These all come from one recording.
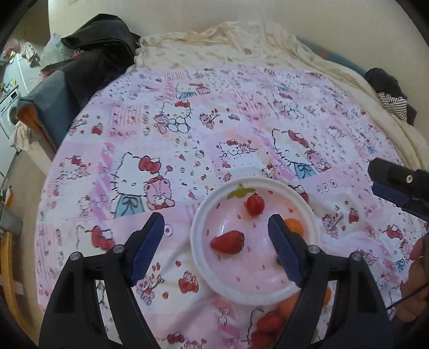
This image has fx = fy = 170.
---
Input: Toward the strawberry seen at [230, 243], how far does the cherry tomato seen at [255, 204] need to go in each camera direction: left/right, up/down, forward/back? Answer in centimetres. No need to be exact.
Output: Left by 4 centimeters, down by 5 centimeters, back by 4 centimeters
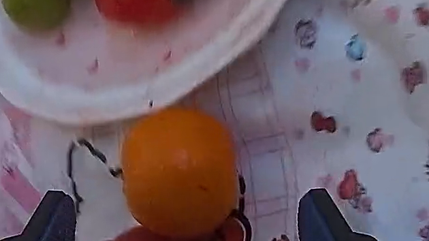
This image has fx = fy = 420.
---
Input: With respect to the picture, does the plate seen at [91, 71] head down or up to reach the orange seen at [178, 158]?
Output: Down
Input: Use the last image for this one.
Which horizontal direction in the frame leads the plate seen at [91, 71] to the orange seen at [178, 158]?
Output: Right
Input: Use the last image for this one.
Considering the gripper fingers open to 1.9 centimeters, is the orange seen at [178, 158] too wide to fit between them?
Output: Yes
